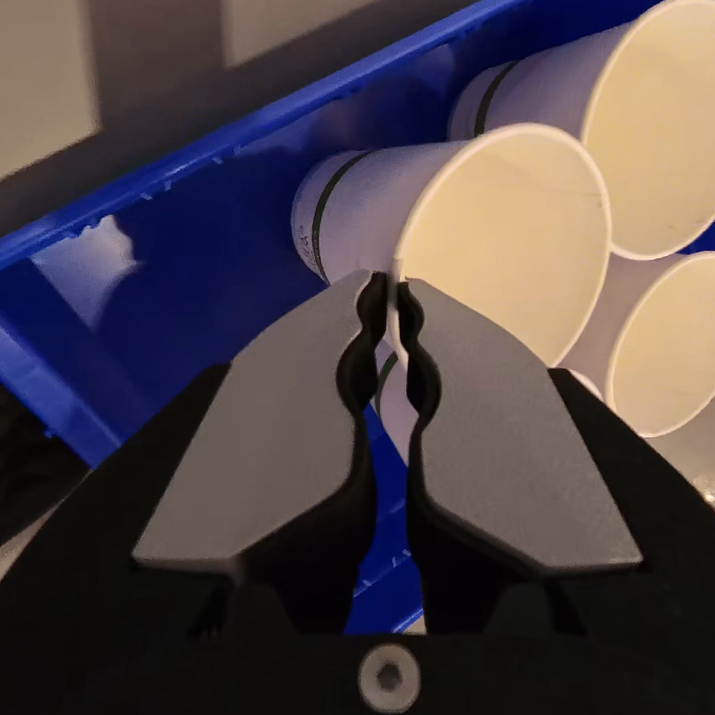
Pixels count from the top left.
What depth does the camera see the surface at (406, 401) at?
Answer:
20.3 centimeters or so.
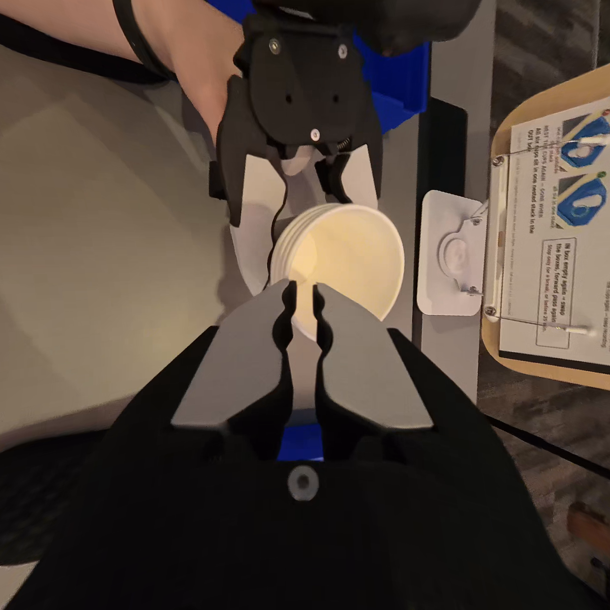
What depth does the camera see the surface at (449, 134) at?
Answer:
47.5 centimeters or so.
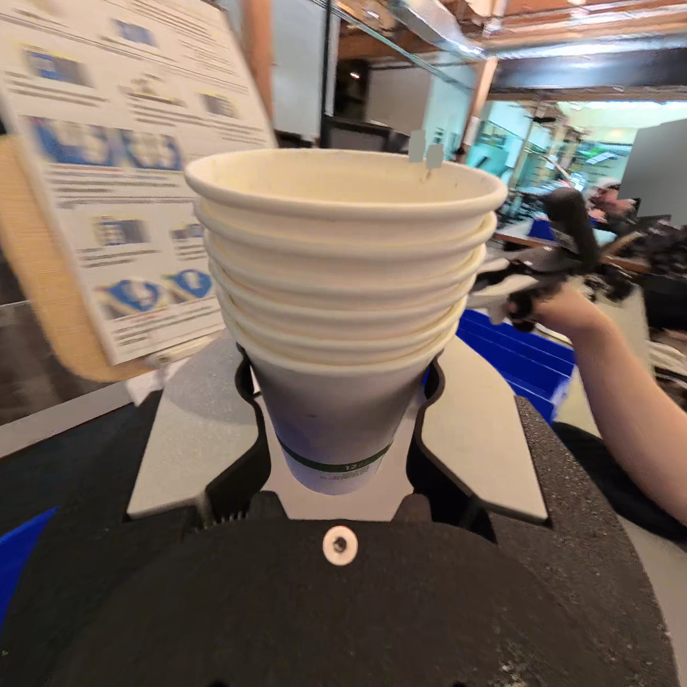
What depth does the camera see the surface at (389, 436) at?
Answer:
12.4 centimeters or so.
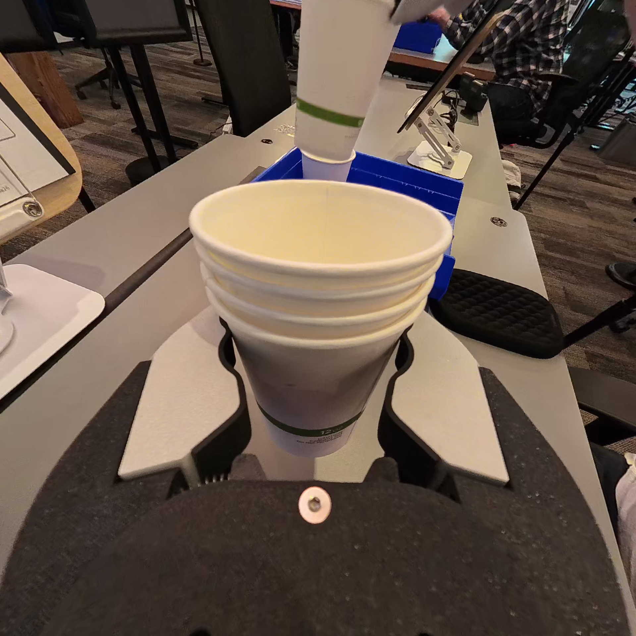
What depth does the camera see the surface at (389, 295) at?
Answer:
7.4 centimeters or so.
